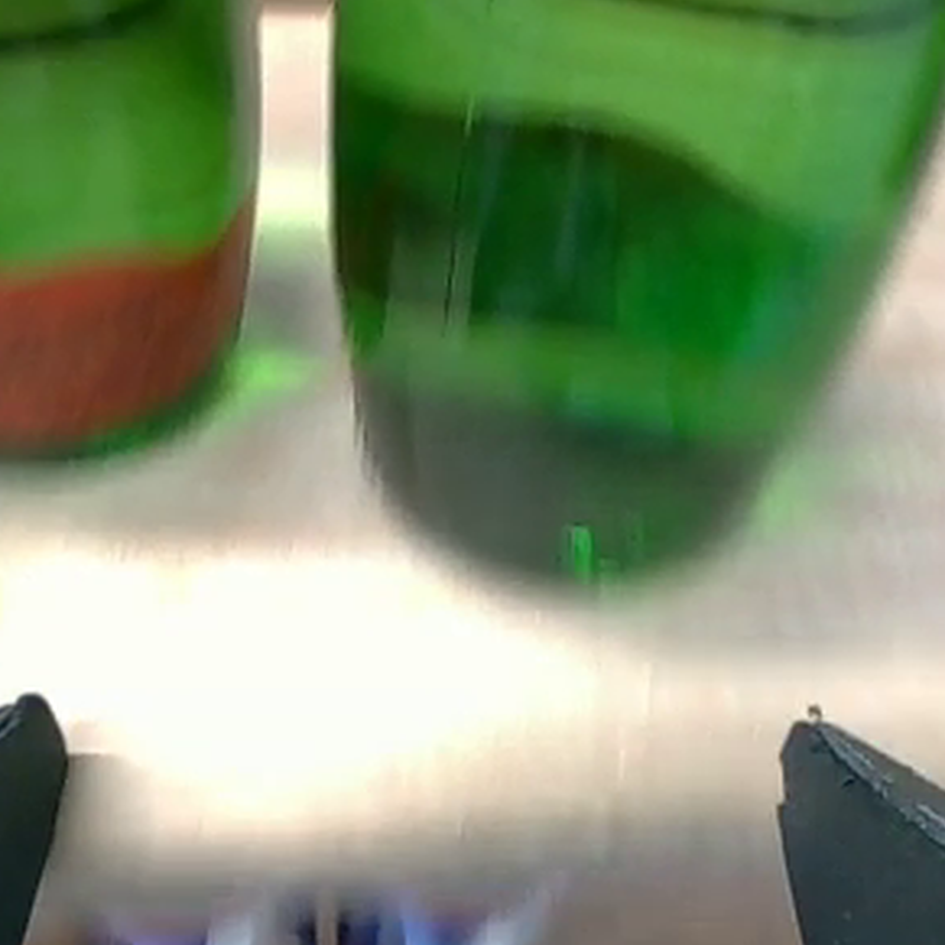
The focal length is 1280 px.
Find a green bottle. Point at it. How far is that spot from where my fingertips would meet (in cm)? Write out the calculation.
Where the fingertips would meet: pixel (415, 744), depth: about 14.9 cm
Green bottle: pixel (651, 163), depth: about 12.9 cm
Ahead = object depth - fingertip depth = 12.9 - 14.9 = -2.0 cm
Right of the fingertips: about 2.5 cm
Down from the fingertips: about -6.1 cm
Straight-line distance = sqrt(ahead^2 + right^2 + down^2) = sqrt((-2.0)^2 + 2.5^2 + (-6.1)^2) = 6.9 cm
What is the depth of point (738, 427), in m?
0.16
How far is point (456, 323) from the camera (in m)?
0.15
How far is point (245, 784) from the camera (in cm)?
15.6
